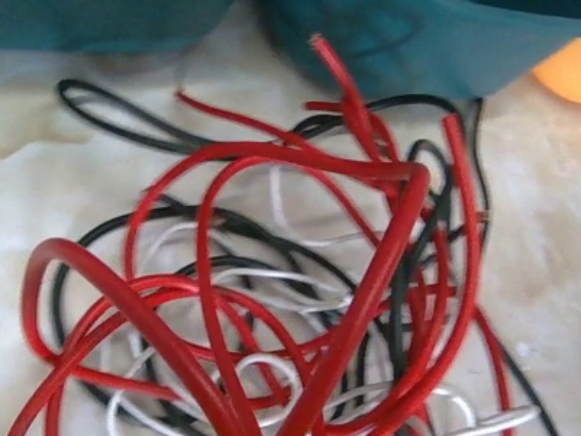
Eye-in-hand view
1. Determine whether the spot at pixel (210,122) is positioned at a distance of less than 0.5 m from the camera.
yes
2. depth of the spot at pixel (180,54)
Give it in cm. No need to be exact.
22
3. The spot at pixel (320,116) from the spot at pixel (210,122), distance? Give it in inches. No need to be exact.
2
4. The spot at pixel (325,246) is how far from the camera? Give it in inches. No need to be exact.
8
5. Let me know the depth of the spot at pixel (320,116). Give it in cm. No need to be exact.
23
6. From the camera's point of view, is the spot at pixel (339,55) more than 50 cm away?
no
